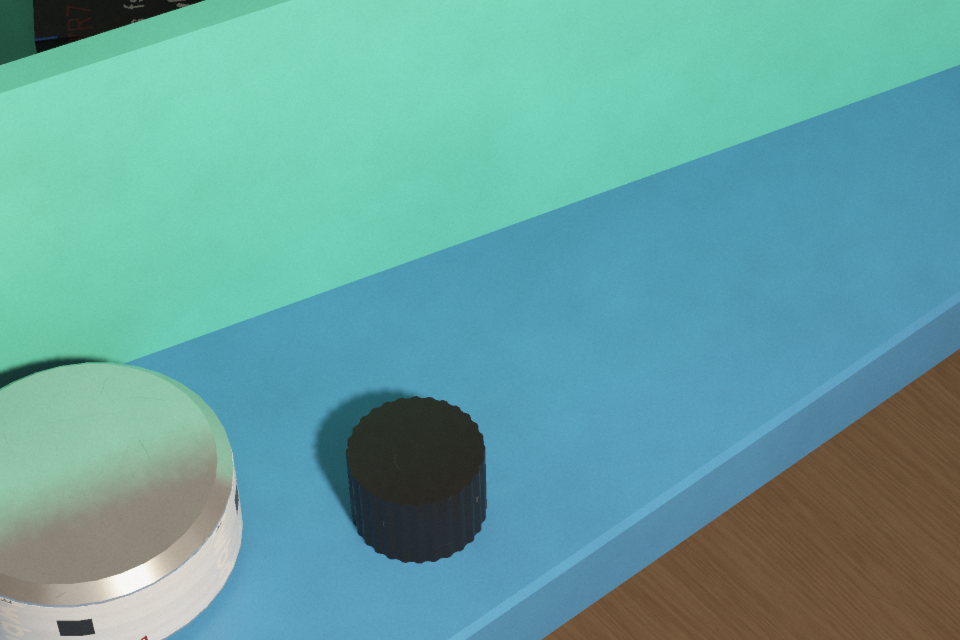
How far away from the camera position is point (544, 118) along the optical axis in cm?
73.5

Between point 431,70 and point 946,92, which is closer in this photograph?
point 431,70

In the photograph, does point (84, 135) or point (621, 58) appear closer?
point (84, 135)

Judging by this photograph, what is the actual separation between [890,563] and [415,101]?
1091 millimetres

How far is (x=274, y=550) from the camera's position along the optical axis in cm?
67.9

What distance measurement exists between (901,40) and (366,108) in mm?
196

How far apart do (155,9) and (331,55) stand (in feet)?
0.500

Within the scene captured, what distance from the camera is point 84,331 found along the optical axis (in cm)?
71.0

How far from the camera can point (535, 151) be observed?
0.744 m

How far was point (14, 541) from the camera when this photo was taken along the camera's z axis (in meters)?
0.640

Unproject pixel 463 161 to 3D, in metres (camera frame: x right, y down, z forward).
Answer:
(-0.005, -0.049, 0.732)

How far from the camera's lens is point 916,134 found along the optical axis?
2.582ft

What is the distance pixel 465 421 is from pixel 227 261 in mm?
95

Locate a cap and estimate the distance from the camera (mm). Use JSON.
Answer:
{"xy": [417, 479], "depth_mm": 661}

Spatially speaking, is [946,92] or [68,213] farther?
[946,92]

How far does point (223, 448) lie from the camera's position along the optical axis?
0.662 meters

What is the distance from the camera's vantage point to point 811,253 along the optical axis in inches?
29.62

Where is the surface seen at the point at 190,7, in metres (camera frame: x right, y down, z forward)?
(-0.080, -0.086, 0.654)
